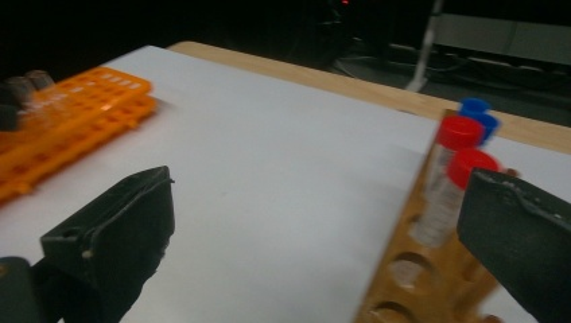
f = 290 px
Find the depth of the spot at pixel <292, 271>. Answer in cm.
~23.8 cm
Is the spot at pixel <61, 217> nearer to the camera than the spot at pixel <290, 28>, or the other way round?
the spot at pixel <61, 217>
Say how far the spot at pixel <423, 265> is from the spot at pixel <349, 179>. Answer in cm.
~16.3 cm
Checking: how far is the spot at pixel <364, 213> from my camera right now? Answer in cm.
~27.7 cm
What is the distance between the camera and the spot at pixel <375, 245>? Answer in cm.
~25.1 cm
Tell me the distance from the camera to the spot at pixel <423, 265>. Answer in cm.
~15.0 cm
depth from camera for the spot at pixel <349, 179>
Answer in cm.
~31.0 cm
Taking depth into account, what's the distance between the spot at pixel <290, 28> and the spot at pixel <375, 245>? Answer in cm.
~148.0 cm
